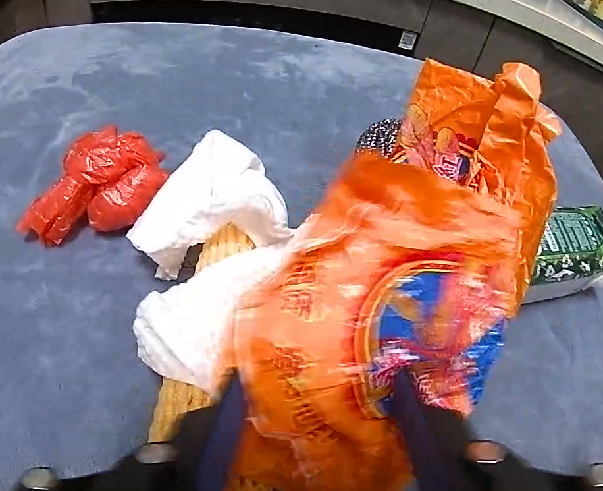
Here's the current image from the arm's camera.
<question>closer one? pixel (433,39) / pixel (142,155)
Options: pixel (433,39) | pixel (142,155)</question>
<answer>pixel (142,155)</answer>
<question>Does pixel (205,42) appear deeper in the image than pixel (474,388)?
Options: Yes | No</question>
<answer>Yes</answer>
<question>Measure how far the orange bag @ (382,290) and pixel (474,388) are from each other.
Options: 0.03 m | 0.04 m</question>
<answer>0.04 m</answer>
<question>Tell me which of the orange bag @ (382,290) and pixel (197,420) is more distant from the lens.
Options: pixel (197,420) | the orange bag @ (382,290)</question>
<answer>the orange bag @ (382,290)</answer>
